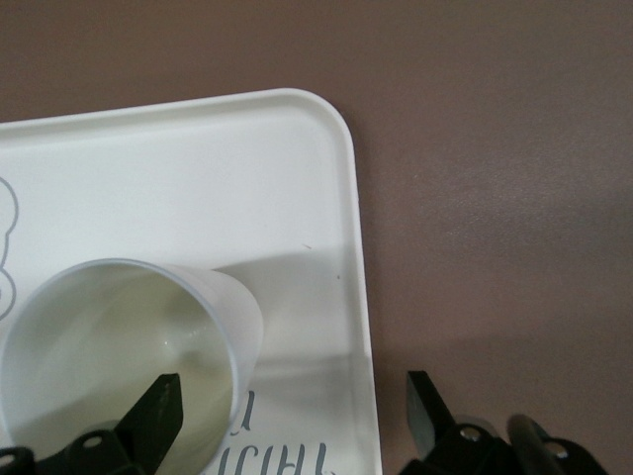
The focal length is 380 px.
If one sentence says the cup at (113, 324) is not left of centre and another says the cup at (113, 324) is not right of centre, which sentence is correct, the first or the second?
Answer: The second.
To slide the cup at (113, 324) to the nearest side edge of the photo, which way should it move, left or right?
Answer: Left.
